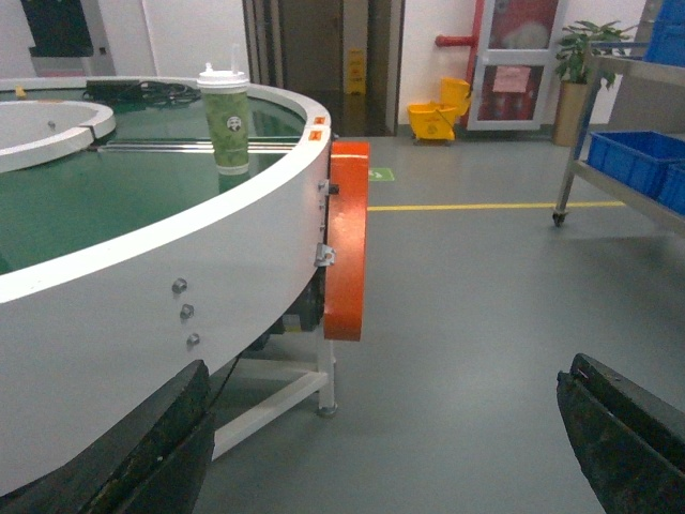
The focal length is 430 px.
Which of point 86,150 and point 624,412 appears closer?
point 624,412

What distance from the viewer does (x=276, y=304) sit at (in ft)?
2.48

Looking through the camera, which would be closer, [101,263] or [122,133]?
[101,263]

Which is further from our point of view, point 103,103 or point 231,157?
point 103,103

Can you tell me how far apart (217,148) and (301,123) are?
0.43 metres

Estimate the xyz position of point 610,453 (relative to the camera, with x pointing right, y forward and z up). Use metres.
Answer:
(0.051, 0.085, -0.037)

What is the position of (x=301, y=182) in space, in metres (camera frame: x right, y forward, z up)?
(-0.090, 0.756, 0.149)

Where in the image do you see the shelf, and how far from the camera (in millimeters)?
(621, 187), 1957 millimeters

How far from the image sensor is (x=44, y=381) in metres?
0.45

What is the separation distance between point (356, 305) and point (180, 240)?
1.513ft

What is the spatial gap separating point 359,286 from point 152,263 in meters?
0.49

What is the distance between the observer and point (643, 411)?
76 millimetres

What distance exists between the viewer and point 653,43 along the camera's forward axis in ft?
6.33

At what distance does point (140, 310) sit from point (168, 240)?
0.288 feet

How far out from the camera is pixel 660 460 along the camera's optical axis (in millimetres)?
73

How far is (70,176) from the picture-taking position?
85.3 cm

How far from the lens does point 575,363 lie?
0.358ft

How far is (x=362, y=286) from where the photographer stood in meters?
0.93
